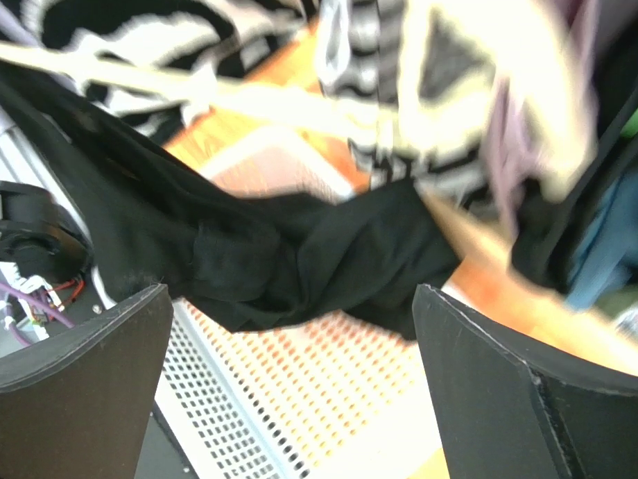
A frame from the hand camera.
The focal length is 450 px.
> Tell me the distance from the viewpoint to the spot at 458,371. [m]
0.108 metres
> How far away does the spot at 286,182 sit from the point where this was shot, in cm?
53.7 centimetres
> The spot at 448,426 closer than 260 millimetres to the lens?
Yes
